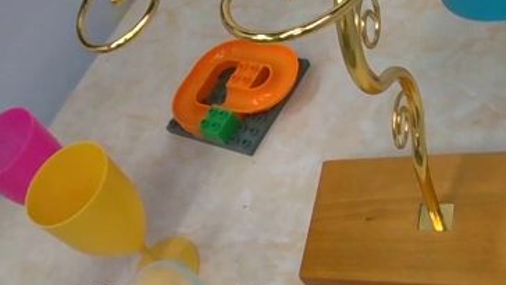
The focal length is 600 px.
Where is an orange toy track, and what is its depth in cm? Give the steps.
Pixel: (264, 63)
Opposite edges: (172, 105), (296, 56)
Apparent size = √((296 − 172)² + (105 − 56)²) = 133 px
Actual size ≈ 15.0 cm
Depth = focal length × actual size / apparent size = 600 × 15.0 / 133 = 67.7 cm
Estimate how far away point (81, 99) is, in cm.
84.7
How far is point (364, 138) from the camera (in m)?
0.578
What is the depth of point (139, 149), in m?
0.732
